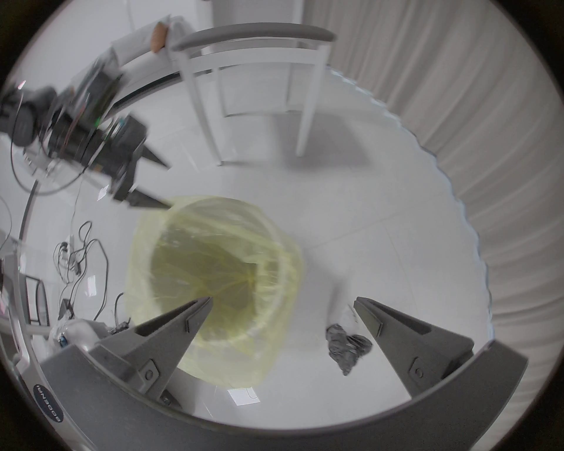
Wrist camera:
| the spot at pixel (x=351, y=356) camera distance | 0.301m |
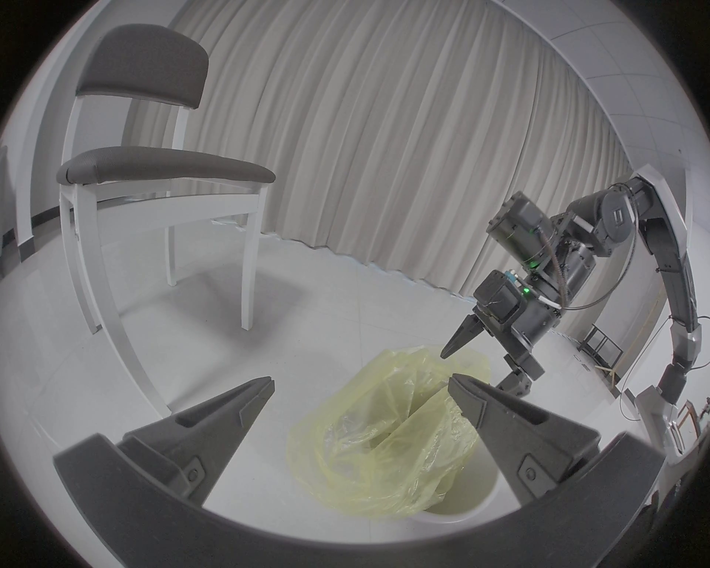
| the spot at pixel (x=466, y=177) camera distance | 1.033m |
